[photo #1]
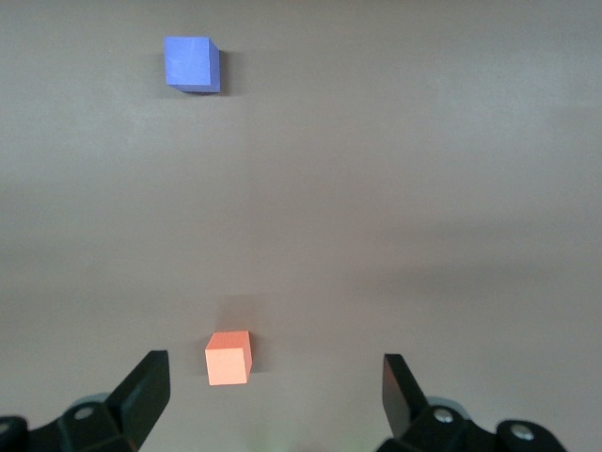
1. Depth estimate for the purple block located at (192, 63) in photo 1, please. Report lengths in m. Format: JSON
{"estimate_m": 0.481}
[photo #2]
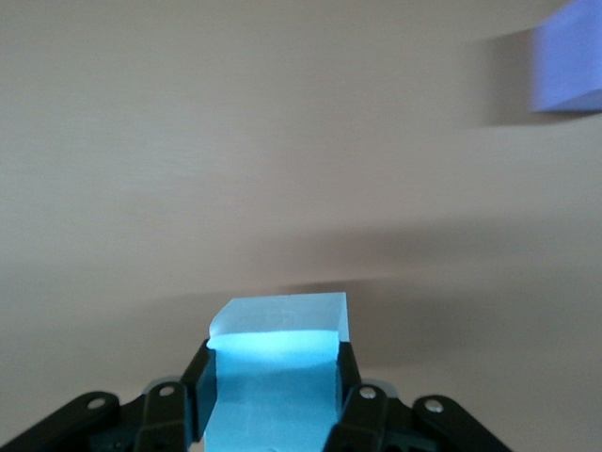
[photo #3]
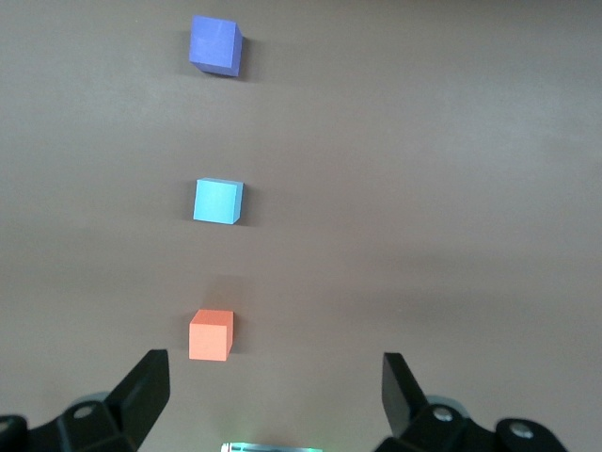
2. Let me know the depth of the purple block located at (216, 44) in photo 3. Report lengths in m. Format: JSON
{"estimate_m": 0.500}
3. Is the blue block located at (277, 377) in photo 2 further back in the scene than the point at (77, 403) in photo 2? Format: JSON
{"estimate": true}
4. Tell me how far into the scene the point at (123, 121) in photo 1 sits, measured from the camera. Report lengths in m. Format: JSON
{"estimate_m": 0.553}
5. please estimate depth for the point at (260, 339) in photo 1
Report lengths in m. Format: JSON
{"estimate_m": 0.630}
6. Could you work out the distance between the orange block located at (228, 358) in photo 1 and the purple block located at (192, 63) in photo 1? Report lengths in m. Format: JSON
{"estimate_m": 0.436}
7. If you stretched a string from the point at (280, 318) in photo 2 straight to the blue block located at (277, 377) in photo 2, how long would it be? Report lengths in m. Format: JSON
{"estimate_m": 0.024}
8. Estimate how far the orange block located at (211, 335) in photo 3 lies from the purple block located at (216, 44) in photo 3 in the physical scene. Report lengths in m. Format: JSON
{"estimate_m": 0.438}
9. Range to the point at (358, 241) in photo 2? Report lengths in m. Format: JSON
{"estimate_m": 0.275}
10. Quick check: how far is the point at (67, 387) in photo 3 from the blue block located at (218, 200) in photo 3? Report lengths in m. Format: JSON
{"estimate_m": 0.472}
